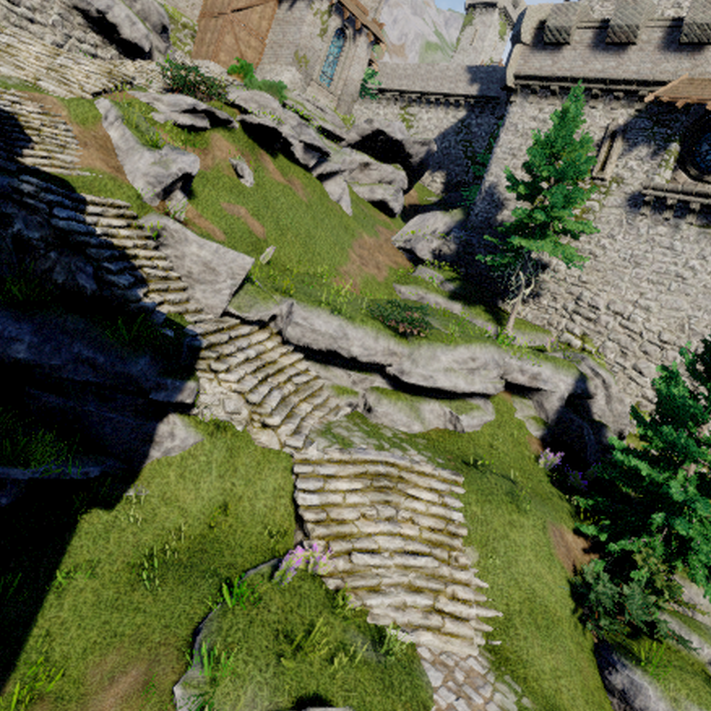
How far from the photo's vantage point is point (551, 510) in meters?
13.5

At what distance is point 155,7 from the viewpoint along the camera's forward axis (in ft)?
71.1

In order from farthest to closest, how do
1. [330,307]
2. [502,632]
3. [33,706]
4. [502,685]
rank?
[330,307]
[502,632]
[502,685]
[33,706]

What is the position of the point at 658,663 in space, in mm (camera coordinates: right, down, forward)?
(6072, 6048, 10930)

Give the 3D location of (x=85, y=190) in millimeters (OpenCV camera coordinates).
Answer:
(-6613, -4106, 12695)

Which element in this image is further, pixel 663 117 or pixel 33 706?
pixel 663 117

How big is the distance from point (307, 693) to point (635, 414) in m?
10.2

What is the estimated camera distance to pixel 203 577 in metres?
9.39

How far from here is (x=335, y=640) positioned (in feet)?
29.9

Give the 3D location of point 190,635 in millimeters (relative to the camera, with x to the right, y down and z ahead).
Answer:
(-2407, 4055, 8427)

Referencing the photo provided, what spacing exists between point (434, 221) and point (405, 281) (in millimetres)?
5779

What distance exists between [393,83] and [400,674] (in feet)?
153

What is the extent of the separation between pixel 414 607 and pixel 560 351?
11.5 metres

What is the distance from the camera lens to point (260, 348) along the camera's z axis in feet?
45.6

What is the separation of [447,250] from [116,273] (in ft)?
57.8

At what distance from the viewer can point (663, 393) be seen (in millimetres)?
12879

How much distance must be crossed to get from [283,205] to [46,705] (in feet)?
53.8

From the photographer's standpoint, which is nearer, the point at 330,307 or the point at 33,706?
the point at 33,706

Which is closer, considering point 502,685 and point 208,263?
point 502,685

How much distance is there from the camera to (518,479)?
13540 millimetres

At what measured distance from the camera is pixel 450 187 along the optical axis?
40985 mm

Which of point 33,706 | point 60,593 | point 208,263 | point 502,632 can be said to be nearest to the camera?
point 33,706

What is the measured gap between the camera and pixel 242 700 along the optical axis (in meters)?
7.37
